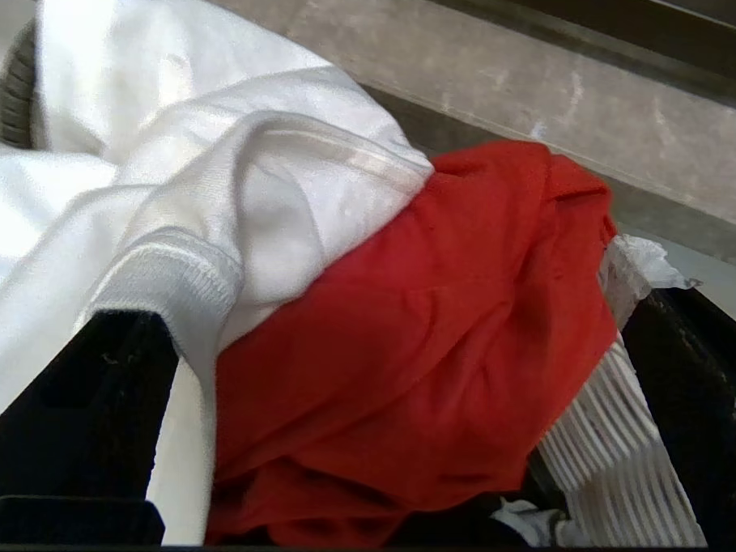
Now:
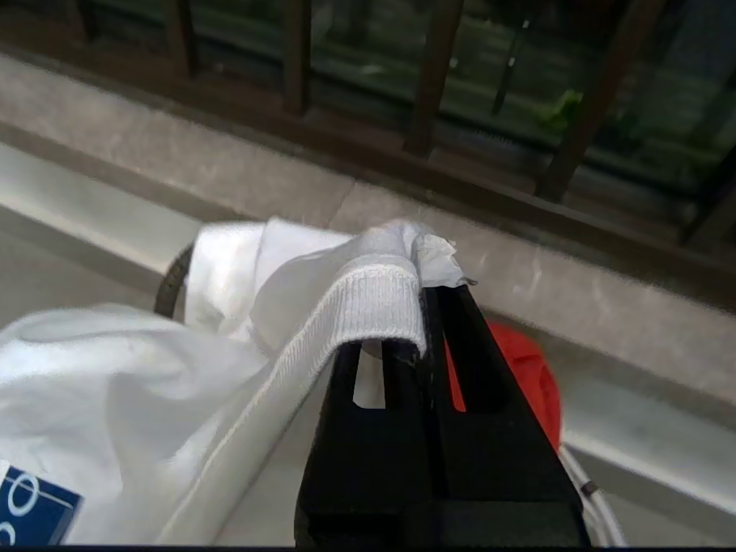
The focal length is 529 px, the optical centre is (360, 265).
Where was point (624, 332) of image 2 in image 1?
[693, 168]
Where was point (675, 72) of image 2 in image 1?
out of view
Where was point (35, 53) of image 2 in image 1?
out of view
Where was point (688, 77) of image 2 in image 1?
out of view
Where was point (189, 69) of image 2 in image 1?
out of view
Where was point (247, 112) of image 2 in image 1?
out of view
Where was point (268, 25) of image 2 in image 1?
out of view
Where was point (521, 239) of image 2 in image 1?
[558, 43]
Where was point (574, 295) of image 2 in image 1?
[627, 119]
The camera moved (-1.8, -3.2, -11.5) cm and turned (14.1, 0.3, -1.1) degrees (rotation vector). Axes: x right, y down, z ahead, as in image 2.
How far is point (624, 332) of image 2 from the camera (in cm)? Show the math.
Same point in image 1: (693, 168)
Lens distortion: small
Corrected for the turn = (693, 168) rotated by (-14.1, -0.3, 1.1) degrees = (685, 306)
Disparity in x = 685 - 624 = 61 px
Pixels from centre = 685 - 360 = 325 px
Depth = (focal length * move right - pixels from centre * move ahead) / disparity = (529 * (-1.8) - 325 * (-11.5)) / 61 = (-952.2 - (-3737.5)) / 61 = 2785.3 / 61 = 45.7 cm
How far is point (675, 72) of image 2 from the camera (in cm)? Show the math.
Same point in image 1: out of view, so can't triangulate
Depth by eye: about 40.4 cm
